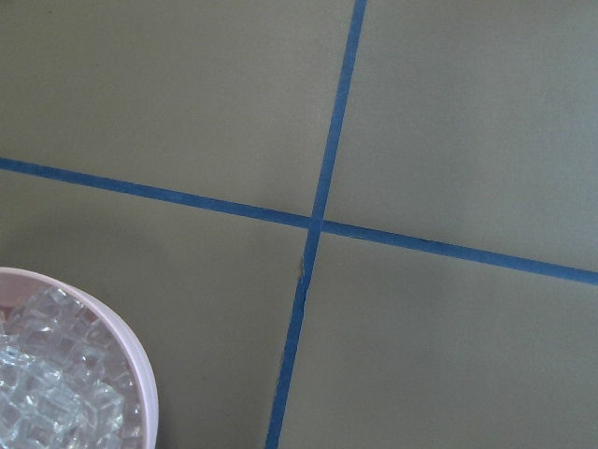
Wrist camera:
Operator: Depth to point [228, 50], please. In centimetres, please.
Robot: Approximately 38.4 cm.
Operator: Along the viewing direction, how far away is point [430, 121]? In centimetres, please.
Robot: 37.0 cm or so.
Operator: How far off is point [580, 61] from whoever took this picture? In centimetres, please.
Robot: Roughly 37.3 cm from the viewpoint.
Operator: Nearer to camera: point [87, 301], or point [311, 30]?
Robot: Point [87, 301] is in front.
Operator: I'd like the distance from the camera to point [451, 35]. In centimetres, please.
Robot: I'd say 38.0 cm.
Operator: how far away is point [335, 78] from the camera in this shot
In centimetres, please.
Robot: I'd say 37.7 cm.
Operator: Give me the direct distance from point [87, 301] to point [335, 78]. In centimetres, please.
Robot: Looks like 26.3 cm.
